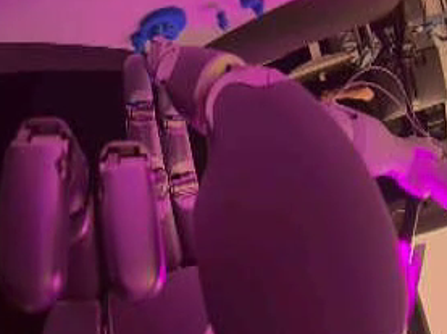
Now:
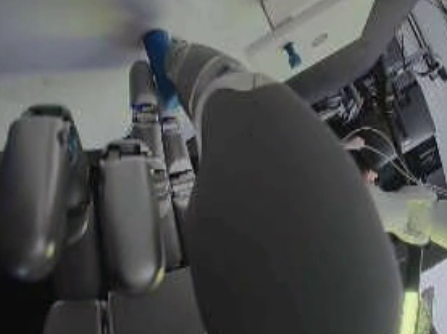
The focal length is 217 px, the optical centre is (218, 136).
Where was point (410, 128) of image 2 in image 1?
[422, 90]
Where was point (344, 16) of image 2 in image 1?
out of view
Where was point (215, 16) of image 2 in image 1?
out of view
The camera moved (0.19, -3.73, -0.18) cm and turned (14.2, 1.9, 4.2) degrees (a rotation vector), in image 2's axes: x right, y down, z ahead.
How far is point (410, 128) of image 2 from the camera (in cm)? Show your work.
Same point in image 1: (422, 90)
Lens distortion: too large to triangulate
Depth by eye ≈ 112.9 cm
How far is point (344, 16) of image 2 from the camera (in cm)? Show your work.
Same point in image 1: out of view, so can't triangulate
Depth by eye ≈ 21.5 cm
